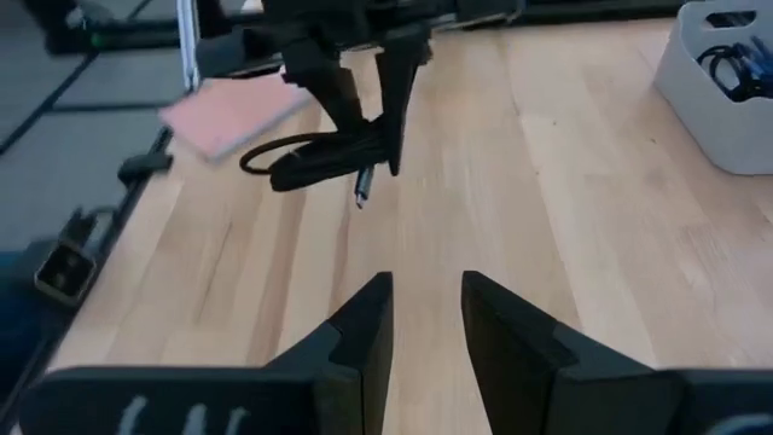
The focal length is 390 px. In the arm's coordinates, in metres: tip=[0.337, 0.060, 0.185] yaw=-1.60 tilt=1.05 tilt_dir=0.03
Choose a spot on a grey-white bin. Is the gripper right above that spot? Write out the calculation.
Grey-white bin: pixel (728, 125)
Going straight down, the gripper lands at: (438, 431)
Offset right in the image ≈ 0.279 m
Offset up in the image ≈ 0.231 m
Image right, in the arm's axes = (cos(yaw), sin(yaw)) = (cos(-1.60), sin(-1.60)) = (-0.029, -1.000)
Image up, in the arm's axes = (-sin(yaw), cos(yaw)) = (1.000, -0.029)
Move = offset right × image right + offset up × image up = 0.279 × (-0.029, -1.000) + 0.231 × (1.000, -0.029) = (0.223, -0.286) m
Goal = tip + move = (0.337, 0.060) + (0.223, -0.286) = (0.560, -0.226) m
Length of the move = √(0.223² + (-0.286)²) = 0.363 m
Lined up (within 0.02 m)? 0.363 ≥ 0.02, so no
